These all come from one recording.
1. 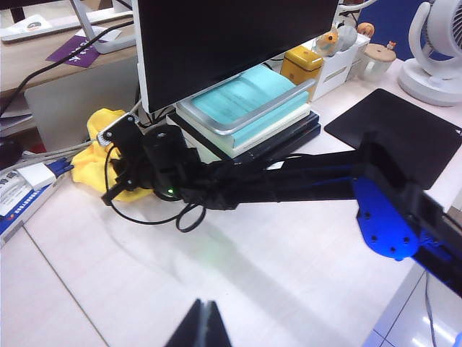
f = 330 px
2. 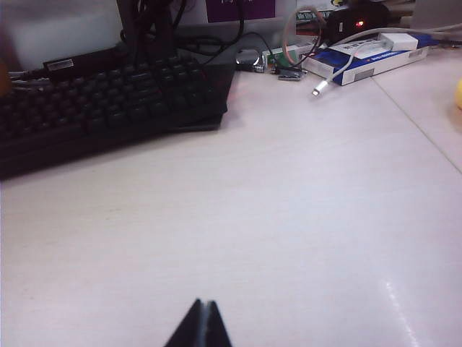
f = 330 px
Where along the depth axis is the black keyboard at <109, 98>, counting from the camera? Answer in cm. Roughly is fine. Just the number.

41

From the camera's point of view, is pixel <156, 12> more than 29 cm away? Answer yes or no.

yes

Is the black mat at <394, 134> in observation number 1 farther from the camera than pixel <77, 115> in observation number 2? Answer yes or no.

yes

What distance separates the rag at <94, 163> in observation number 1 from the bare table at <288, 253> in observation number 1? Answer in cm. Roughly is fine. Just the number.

39

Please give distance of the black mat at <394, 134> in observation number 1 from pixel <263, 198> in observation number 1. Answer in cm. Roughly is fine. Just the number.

57

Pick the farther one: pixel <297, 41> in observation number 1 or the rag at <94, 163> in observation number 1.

pixel <297, 41> in observation number 1

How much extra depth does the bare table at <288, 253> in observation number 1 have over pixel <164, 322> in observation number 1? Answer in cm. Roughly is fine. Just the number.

10

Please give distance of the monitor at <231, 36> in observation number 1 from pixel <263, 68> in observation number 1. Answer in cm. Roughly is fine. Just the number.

28

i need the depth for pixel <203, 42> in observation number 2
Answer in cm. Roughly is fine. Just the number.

54

